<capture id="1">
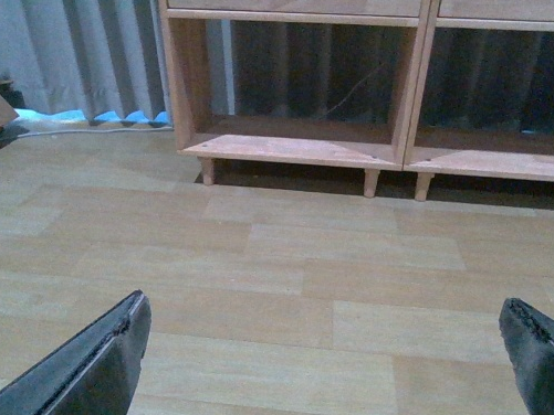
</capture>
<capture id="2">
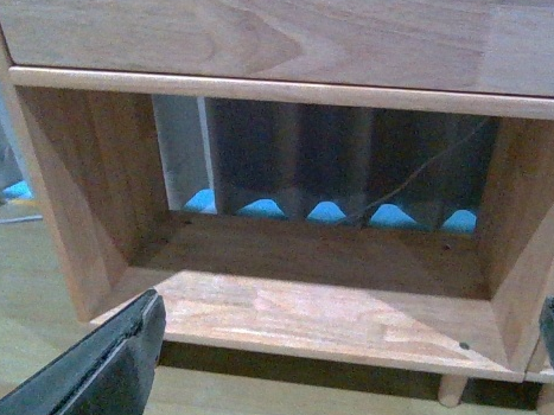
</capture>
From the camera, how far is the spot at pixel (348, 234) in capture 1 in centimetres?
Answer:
I'd say 105.8 centimeters.
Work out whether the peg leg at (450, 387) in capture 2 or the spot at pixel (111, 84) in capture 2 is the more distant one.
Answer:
The peg leg at (450, 387) in capture 2 is farther.
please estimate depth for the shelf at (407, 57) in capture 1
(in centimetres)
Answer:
Looks like 104.9 centimeters.
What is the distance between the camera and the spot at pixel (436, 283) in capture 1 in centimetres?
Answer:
Its depth is about 90.7 centimeters.
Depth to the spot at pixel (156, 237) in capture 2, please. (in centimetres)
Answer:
Depth: 83.7 centimeters.
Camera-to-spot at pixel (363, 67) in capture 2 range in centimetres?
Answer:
Somewhere near 39.2 centimeters.
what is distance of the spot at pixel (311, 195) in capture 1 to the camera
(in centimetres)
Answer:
Depth: 121.1 centimeters.
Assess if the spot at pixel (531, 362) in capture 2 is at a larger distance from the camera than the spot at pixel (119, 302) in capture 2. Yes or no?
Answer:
no
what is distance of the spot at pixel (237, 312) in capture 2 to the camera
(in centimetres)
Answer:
Depth: 67.1 centimeters.
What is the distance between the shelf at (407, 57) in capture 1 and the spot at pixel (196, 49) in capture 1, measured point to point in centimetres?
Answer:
About 56.0 centimeters apart.
